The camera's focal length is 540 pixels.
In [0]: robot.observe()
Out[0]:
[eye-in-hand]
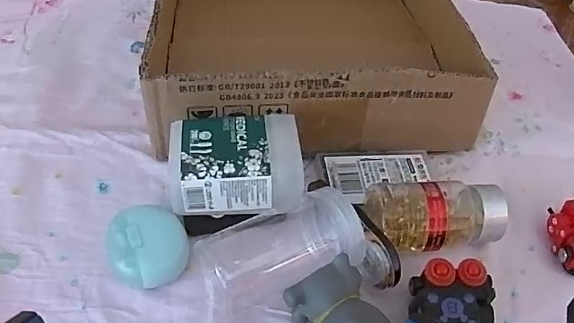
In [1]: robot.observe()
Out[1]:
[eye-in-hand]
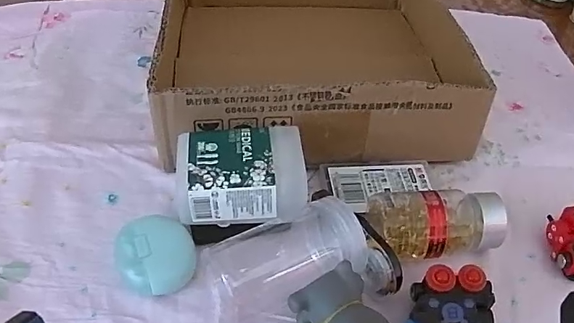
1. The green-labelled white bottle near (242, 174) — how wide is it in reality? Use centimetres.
8cm
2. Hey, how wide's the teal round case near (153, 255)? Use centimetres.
5cm
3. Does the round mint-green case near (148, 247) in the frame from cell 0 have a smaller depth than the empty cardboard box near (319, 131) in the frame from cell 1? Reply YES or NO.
YES
